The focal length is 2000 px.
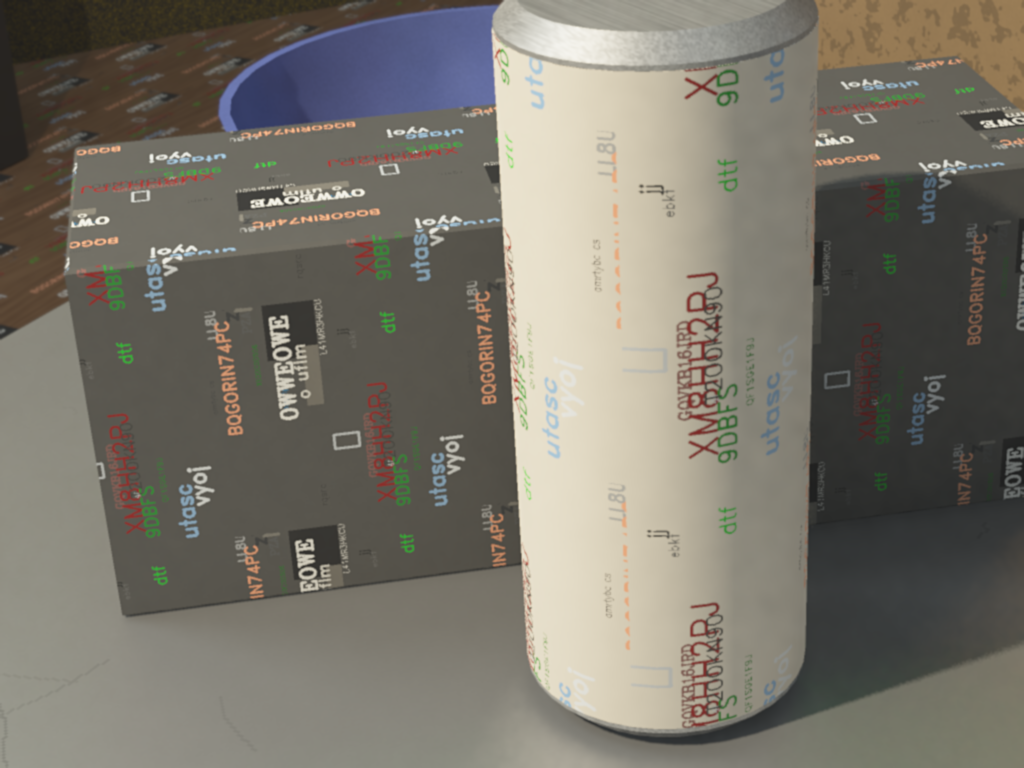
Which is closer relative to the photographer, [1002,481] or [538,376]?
[538,376]

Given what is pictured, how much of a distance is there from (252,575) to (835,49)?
0.236 meters

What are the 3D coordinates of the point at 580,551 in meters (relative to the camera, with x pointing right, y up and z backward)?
(0.012, -0.029, -0.350)

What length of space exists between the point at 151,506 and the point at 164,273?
5.1cm

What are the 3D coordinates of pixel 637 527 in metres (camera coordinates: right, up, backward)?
(0.021, -0.025, -0.342)

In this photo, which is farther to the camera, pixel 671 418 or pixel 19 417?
pixel 19 417

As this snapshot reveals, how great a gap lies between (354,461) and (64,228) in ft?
6.399

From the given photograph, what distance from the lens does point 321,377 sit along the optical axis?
393mm

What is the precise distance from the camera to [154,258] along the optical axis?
1.238 ft

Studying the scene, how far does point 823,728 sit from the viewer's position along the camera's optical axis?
367 mm

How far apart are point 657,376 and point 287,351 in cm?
9.1

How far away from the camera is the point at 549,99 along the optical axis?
31.3 centimetres

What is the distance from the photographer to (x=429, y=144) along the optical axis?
424 millimetres

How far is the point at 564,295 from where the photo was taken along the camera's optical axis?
328mm

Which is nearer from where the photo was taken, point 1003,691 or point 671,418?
point 671,418

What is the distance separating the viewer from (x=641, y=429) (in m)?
0.333

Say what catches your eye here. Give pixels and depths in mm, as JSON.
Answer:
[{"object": "can", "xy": [660, 348], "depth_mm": 326}]

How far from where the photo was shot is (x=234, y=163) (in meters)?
0.419
